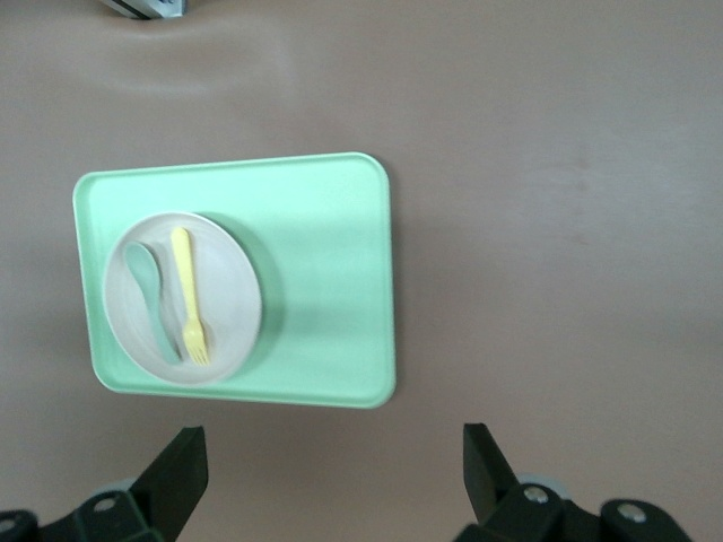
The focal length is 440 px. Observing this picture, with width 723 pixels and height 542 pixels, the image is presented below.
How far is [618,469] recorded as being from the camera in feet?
1.400

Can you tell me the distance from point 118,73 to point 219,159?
159 mm

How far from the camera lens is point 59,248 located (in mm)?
542

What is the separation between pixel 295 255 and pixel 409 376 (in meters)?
0.177

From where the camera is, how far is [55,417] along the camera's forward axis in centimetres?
58.1

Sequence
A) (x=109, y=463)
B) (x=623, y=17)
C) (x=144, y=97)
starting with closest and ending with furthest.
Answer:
(x=623, y=17)
(x=144, y=97)
(x=109, y=463)

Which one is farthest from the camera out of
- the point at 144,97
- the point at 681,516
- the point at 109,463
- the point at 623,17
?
the point at 109,463

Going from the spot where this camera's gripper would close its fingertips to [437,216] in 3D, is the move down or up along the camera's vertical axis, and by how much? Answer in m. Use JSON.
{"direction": "up", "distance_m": 0.116}

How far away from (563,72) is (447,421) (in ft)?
1.170

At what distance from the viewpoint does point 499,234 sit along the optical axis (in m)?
0.423

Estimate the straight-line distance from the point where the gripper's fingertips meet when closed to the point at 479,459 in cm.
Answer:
5.9

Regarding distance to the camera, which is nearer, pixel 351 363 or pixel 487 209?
pixel 487 209

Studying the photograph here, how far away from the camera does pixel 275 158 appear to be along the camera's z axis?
1.513ft

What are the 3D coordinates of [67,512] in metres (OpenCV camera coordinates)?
(-0.409, 0.330, 0.597)

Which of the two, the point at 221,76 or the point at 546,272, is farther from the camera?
the point at 221,76

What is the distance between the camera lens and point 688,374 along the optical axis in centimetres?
40.1

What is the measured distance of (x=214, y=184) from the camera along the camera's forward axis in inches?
18.81

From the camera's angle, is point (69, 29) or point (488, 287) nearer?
point (488, 287)

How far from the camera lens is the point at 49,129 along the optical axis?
0.522m

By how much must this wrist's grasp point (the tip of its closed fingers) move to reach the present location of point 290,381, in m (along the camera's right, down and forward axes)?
(-0.072, 0.062, 0.326)

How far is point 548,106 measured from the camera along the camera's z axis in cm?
39.8

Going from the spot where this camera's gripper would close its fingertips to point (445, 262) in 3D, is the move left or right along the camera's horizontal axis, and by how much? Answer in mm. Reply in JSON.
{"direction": "right", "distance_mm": 92}

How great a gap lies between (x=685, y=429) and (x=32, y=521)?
497mm

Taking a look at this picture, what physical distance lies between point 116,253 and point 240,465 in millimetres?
288

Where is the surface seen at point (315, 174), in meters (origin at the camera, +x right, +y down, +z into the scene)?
(-0.050, -0.102, 0.451)

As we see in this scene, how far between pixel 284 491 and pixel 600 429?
356 millimetres

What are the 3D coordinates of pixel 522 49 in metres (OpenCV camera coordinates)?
(0.144, -0.204, 0.396)
